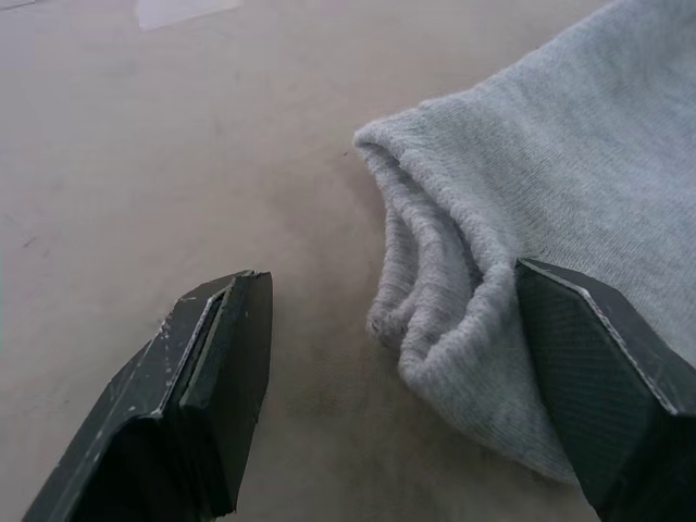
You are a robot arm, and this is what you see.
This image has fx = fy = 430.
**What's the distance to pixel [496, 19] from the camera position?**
It's 0.180 m away.

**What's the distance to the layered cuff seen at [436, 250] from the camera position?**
It's 0.090 m away.

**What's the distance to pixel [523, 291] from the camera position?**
It's 0.087 m away.

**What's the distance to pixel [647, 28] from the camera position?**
It's 0.143 m away.

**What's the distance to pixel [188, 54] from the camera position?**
It's 0.160 m away.

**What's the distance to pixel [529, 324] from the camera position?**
It's 0.085 m away.

